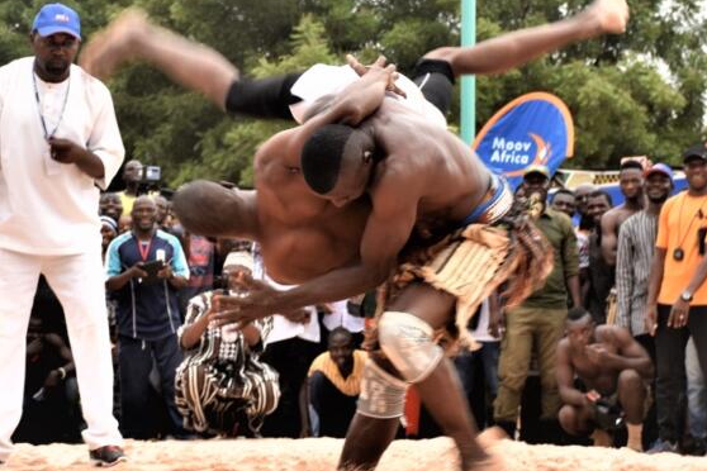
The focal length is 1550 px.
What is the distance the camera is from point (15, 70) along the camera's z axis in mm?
6458

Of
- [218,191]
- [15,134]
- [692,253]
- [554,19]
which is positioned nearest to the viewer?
[218,191]

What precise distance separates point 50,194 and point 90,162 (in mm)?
222

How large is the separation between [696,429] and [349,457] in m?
3.68

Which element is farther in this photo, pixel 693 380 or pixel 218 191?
pixel 693 380

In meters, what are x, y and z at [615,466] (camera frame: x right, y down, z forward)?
(1.08, 0.95, 6.35)

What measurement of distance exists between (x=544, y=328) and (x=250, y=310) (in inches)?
172

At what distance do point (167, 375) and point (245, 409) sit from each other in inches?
21.9

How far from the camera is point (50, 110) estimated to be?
21.0 ft

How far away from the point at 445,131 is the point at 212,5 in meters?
14.5

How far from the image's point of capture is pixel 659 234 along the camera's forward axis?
857 cm

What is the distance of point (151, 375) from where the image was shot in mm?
9187

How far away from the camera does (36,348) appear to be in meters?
8.93

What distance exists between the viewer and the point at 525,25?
1859 cm

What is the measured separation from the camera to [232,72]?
18.3ft

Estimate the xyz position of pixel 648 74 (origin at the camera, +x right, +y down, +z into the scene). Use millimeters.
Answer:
(3467, -1901, 18258)

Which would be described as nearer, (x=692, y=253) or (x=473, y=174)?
(x=473, y=174)

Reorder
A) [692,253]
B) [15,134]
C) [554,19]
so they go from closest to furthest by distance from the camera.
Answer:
[15,134] → [692,253] → [554,19]

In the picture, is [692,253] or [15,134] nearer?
[15,134]

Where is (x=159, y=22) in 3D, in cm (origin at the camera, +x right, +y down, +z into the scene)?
(-250, -274, 1985)

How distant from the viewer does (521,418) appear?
9140 mm

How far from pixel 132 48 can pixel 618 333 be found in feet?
12.8

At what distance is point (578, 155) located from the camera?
18.7 meters
